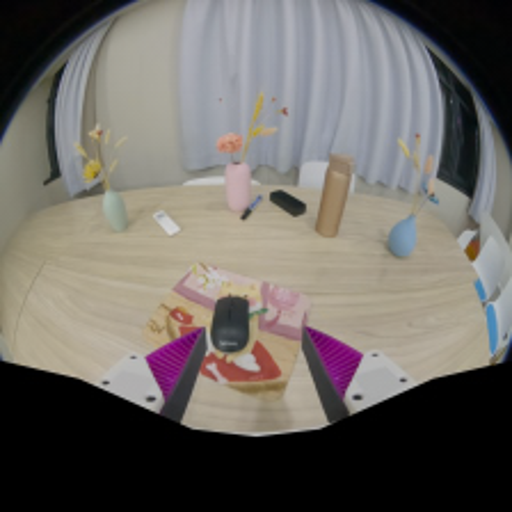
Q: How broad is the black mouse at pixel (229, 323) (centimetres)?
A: 5.2 centimetres
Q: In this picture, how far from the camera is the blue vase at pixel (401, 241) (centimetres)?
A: 41.4 centimetres
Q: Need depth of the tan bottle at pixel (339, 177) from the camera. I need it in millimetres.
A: 394 millimetres
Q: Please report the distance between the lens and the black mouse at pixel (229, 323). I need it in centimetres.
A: 28.4 centimetres
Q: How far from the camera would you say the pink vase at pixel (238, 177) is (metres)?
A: 0.498 metres
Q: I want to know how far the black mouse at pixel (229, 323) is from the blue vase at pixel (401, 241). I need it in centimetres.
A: 45.3 centimetres
